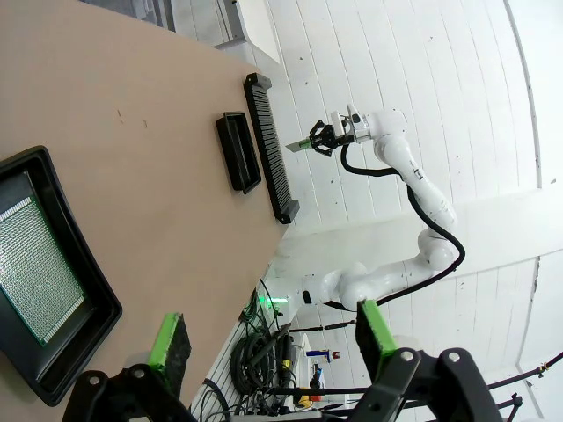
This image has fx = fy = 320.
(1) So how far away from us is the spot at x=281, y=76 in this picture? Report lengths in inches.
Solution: Approximately 81.7 inches
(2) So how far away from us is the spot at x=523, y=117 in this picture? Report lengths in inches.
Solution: Approximately 66.3 inches
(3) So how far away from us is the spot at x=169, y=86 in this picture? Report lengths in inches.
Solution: Approximately 19.8 inches
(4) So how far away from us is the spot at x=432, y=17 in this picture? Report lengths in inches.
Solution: Approximately 66.2 inches
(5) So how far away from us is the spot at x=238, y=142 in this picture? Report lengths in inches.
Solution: Approximately 29.5 inches
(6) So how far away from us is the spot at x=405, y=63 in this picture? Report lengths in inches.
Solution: Approximately 72.5 inches
